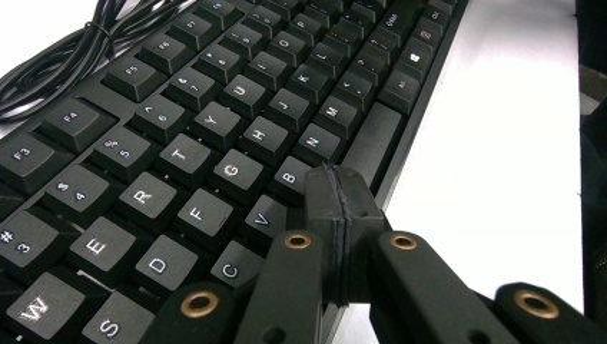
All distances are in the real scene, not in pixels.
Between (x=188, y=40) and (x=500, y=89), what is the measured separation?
17.8 centimetres

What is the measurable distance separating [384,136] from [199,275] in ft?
0.292

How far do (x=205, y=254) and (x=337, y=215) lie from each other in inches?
1.88

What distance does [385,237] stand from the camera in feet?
0.224

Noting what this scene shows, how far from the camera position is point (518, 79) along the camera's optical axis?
19.4 cm

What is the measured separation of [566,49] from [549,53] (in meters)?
0.020

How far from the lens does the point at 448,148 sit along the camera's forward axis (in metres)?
0.155

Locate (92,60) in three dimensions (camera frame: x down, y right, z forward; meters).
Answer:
(-0.051, -0.096, 0.141)

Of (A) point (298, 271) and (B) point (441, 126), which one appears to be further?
(B) point (441, 126)

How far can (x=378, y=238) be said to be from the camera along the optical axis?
6.8 centimetres

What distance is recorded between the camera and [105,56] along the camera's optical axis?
0.493ft

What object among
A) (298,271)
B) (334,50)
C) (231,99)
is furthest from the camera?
(334,50)

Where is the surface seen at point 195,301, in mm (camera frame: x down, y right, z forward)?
(23, -19, 54)

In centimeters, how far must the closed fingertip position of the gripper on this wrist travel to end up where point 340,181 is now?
2.4

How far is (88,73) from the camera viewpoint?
0.455ft

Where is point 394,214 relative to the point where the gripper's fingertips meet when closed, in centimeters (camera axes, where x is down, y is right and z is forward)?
(1.1, 2.8, 1.8)

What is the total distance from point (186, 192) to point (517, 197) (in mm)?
147

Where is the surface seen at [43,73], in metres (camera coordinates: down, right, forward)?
(-0.044, -0.116, 0.138)

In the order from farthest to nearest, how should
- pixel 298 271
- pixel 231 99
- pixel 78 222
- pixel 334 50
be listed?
pixel 334 50, pixel 231 99, pixel 78 222, pixel 298 271

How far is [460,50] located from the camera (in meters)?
0.200

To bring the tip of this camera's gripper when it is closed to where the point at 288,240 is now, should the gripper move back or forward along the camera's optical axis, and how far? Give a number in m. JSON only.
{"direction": "back", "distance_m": 0.045}

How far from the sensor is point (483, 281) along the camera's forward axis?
0.392 feet

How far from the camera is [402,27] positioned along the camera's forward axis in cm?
17.4

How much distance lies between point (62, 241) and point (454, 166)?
0.516ft

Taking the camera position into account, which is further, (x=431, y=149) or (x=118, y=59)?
(x=431, y=149)

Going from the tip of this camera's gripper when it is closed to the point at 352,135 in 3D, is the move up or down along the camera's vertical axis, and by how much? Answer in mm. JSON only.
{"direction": "up", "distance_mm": 22}

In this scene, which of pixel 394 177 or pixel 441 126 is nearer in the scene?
pixel 394 177
